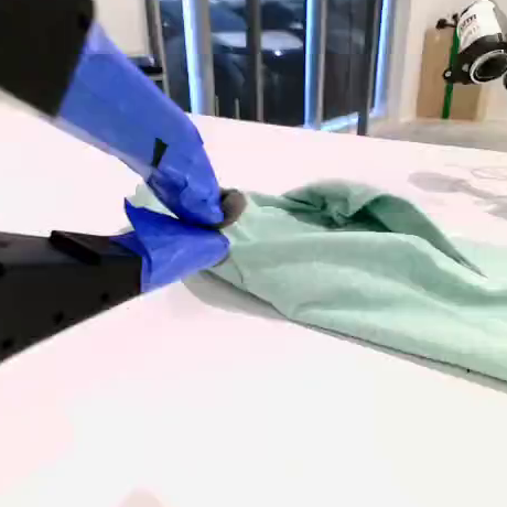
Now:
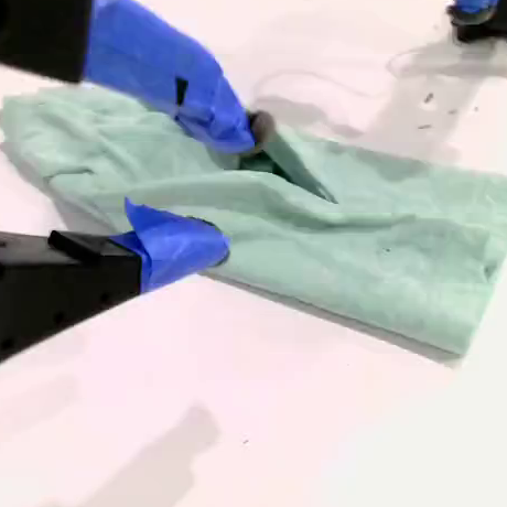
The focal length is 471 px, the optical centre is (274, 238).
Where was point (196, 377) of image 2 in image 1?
[360, 429]
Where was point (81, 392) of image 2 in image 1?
[222, 431]
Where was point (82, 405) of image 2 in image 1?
[224, 444]
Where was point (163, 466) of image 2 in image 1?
out of view
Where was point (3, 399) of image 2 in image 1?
[133, 430]
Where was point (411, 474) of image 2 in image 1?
out of view
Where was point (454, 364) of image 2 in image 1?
out of view
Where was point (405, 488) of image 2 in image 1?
out of view
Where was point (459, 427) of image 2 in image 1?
out of view
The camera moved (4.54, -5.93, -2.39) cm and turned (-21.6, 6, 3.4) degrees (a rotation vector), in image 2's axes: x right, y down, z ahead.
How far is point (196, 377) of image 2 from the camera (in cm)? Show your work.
In image 1: (360, 429)
Lens distortion: too large to triangulate
Depth by eye ≈ 19.8 cm
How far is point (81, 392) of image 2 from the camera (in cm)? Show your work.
In image 1: (222, 431)
Lens distortion: too large to triangulate
Depth by eye ≈ 19.3 cm
